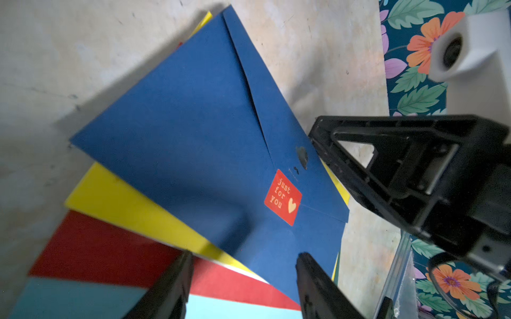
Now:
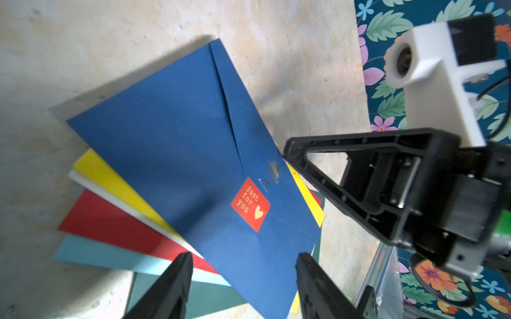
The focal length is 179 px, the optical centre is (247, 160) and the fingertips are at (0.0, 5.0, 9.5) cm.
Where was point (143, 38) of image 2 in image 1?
[131, 17]
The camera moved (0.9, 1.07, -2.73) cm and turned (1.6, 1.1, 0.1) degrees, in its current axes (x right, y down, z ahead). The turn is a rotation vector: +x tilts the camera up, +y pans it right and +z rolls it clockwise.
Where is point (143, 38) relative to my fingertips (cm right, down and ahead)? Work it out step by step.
Same point in image 1: (131, 17)
Lens distortion: small
With the camera's turn undone = (131, 17) rotated by (-1.6, -1.1, -0.1) degrees = (128, 23)
Disparity in x = 128 - 143 = -15 px
Pixels from centre = 128 - 247 = -119 px
Depth = (focal length * move right - pixels from centre * move ahead) / disparity = (179 * 0.9 - (-119) * (-2.73)) / (-15) = (161.1 - 324.87) / (-15) = -163.77 / (-15) = 10.9 cm
Right of the camera: about -6.4 cm
Down from the camera: about -7.0 cm
From the fingertips = (right, down, depth) - fingertips = (-6.4, -7.0, 10.9) - (0.0, 5.0, 9.5) = (-6.4, -12.0, 1.4) cm
Between the fingers? no
